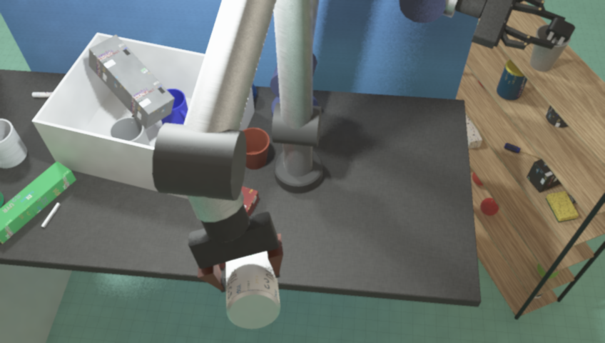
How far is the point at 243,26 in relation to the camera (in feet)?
2.397

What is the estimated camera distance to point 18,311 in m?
1.846

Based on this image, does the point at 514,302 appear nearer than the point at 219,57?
No

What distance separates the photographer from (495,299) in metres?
2.110

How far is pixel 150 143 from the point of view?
4.801 ft

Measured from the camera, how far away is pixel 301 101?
1152 millimetres

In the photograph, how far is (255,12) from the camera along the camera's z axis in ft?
2.419

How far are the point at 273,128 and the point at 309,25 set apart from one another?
0.281 meters

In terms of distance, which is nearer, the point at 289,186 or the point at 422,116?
the point at 289,186

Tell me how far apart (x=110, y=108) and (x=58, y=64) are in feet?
1.251

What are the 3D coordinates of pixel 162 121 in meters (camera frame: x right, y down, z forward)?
(-0.354, -0.125, 1.482)

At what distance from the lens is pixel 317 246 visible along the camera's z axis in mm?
1291

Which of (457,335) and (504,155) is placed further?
(457,335)

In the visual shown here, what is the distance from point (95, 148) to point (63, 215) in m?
0.180

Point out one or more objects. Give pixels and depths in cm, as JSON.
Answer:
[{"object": "box", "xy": [130, 81], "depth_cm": 131.9}, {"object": "charger", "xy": [559, 31], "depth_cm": 111.8}]

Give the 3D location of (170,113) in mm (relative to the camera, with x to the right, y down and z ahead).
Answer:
(-324, -141, 1438)

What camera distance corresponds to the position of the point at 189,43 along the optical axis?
1658 millimetres

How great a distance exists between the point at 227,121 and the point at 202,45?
100.9 centimetres
